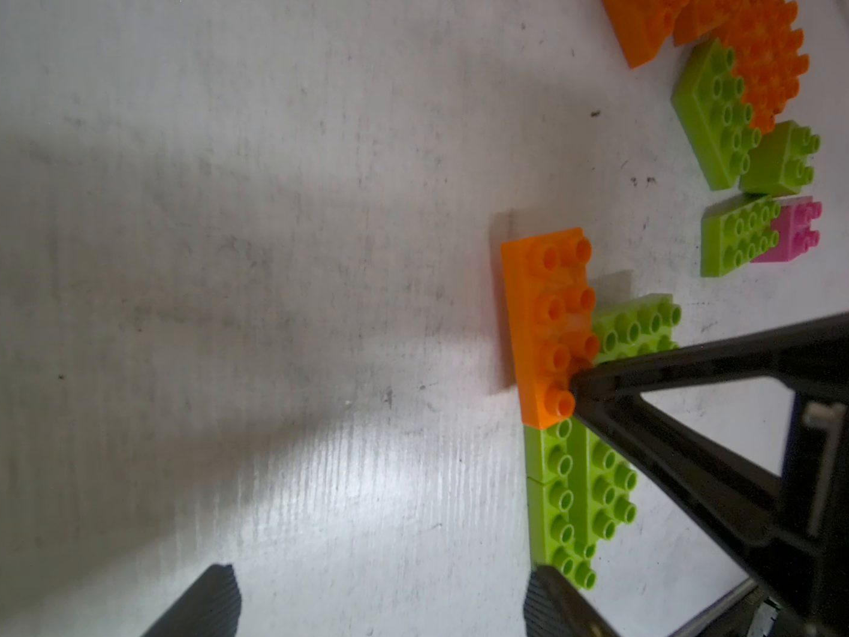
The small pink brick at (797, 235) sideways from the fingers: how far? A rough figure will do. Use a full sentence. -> The lateral shift required before the jaws line up with the small pink brick at (797, 235) is 249 millimeters to the right.
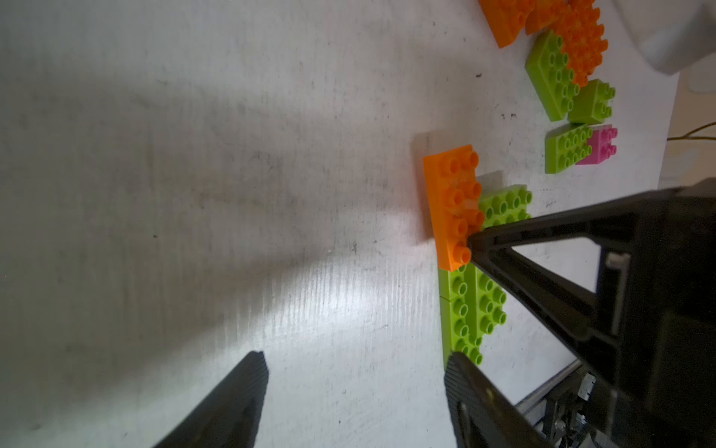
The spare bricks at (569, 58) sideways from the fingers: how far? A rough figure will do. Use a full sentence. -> The lateral shift required before the jaws line up with the spare bricks at (569, 58) is 177 millimeters to the right.
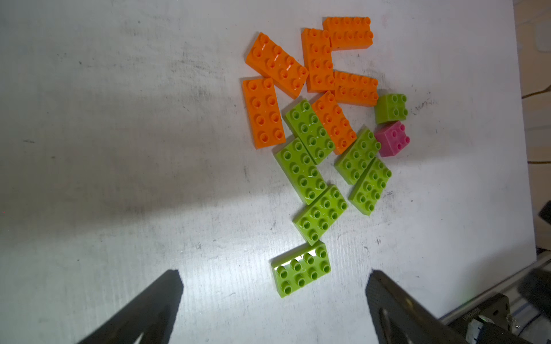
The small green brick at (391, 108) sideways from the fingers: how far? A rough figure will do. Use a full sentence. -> The lateral shift required before the jaws line up with the small green brick at (391, 108) is 145 millimeters to the right.
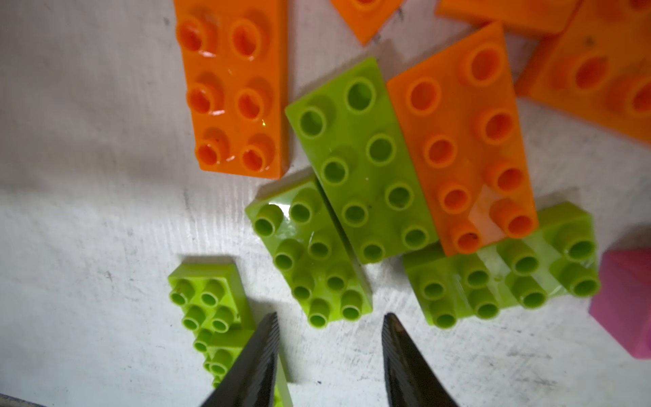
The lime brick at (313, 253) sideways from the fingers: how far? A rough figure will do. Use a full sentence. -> The lateral shift required before the jaws line up with the lime brick at (313, 253) is 6 millimeters to the left.
